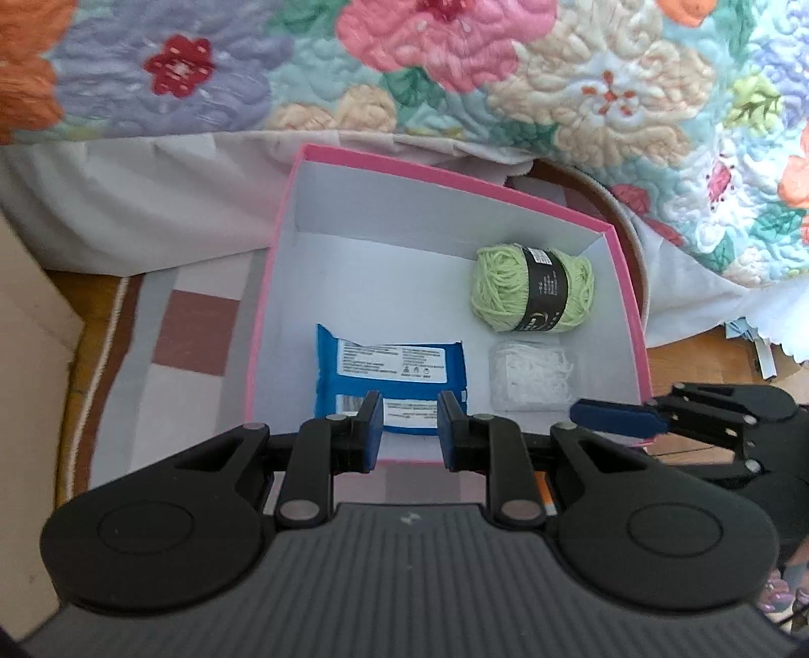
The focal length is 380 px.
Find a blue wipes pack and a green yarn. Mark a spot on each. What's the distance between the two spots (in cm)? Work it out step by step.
Blue wipes pack: at (408, 375), depth ≈ 29.1 cm
Green yarn: at (501, 270), depth ≈ 30.0 cm
Gap across the image ≈ 11.2 cm
Depth gap = 30.0 - 29.1 = 0.9 cm
Total distance = √(gap across the image² + depth gap²) = √(11.2² + 0.9²) = 11.2 cm
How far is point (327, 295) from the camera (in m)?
0.316
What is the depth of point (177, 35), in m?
0.147
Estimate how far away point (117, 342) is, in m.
0.246
